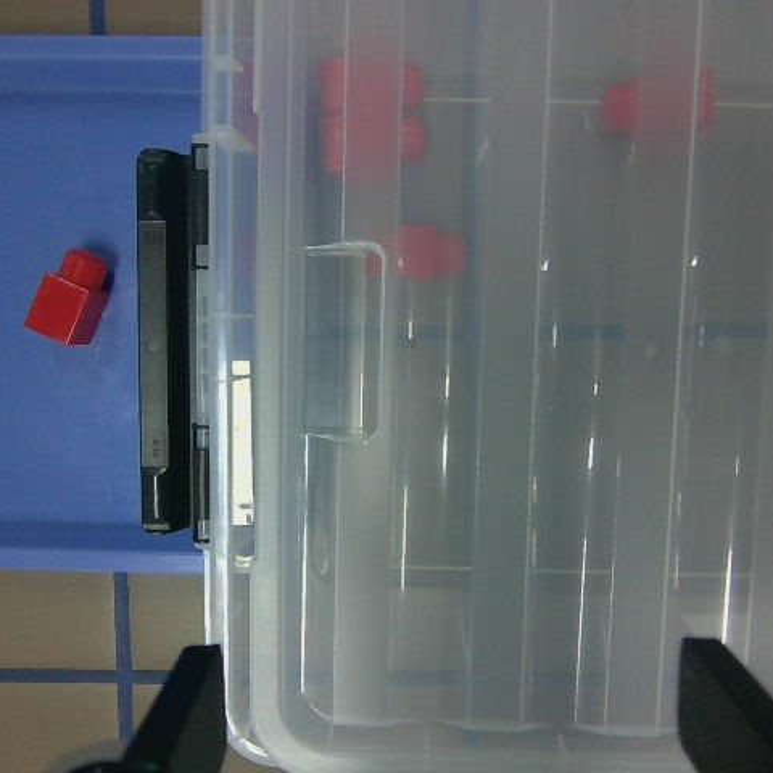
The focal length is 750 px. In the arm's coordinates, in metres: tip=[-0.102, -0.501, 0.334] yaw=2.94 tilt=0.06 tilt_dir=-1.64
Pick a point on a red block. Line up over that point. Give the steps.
Red block: pixel (71, 298)
Where the gripper would land: (416, 449)
Error right in the image: about -0.209 m
Error up in the image: about 0.101 m
Image right, in the arm's axes = (cos(yaw), sin(yaw)) = (cos(2.94), sin(2.94)) = (-0.980, 0.200)
Image up, in the arm's axes = (-sin(yaw), cos(yaw)) = (-0.200, -0.980)
Move = error right * image right + error up * image up = -0.209 * (-0.980, 0.200) + 0.101 * (-0.200, -0.980) = (0.185, -0.141) m
Target = tip + move = (-0.102, -0.501) + (0.185, -0.141) = (0.083, -0.642) m
Length of the move = sqrt(0.185^2 + (-0.141)^2) = 0.233 m
Lined up to begin with (within 0.02 m)? 0.233 >= 0.02, so no
